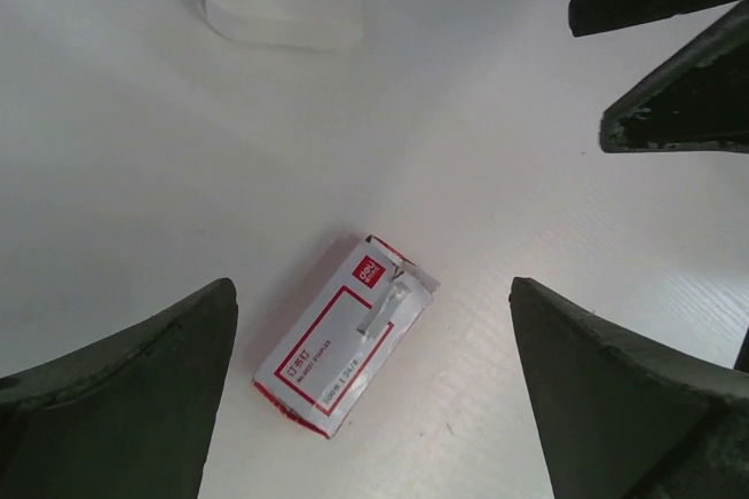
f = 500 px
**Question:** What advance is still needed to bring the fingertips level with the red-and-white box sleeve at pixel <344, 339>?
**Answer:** about 8 millimeters

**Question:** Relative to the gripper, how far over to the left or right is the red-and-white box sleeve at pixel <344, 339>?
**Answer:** left: 12 millimeters

